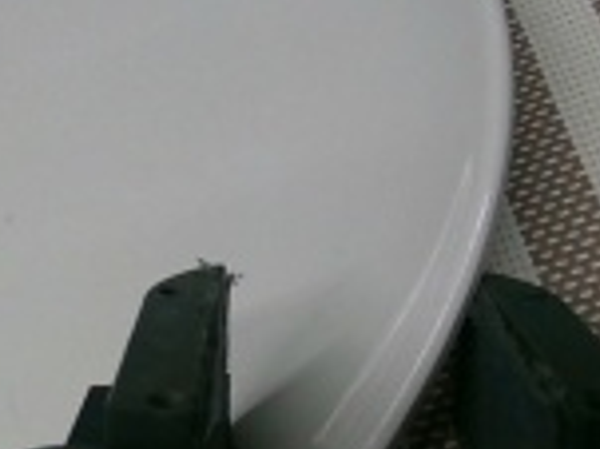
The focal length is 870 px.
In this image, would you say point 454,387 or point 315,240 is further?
point 315,240

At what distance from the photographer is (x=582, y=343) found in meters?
0.077

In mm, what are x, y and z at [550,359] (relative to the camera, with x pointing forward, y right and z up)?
(74, 21, -12)

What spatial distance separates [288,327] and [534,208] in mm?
44

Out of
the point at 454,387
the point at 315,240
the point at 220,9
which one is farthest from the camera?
the point at 220,9

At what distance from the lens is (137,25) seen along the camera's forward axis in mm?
170

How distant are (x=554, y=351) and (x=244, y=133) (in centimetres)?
7.4

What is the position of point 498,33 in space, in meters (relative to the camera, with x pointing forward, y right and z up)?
(0.102, 0.023, 0.022)

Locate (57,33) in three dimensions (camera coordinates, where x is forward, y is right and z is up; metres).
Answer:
(0.178, -0.050, 0.039)

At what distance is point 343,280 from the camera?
104 mm

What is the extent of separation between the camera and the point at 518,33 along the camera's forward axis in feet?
0.479

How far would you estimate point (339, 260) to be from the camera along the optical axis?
10.6 centimetres

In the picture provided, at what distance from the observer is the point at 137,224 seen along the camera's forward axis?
0.447 feet

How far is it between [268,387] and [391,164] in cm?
3.3

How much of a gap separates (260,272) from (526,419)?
4.8 cm

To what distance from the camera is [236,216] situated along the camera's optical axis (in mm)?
125

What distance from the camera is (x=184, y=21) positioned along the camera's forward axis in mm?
165

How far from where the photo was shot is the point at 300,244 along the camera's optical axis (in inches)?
4.47

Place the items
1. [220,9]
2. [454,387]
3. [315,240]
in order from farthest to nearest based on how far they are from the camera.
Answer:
[220,9]
[315,240]
[454,387]

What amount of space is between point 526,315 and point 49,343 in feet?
0.242

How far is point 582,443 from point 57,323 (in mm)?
85

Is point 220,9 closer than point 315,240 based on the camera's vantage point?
No
